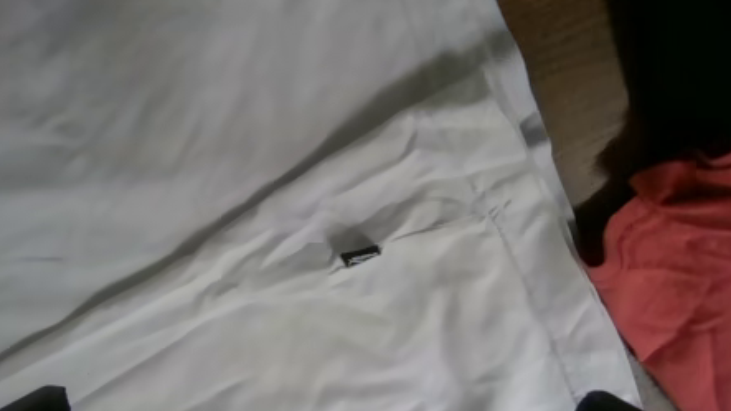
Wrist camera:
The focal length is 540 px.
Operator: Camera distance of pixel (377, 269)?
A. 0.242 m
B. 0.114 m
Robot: A
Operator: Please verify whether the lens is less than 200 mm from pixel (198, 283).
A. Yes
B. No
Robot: B
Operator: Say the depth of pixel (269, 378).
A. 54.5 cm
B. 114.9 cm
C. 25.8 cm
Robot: C
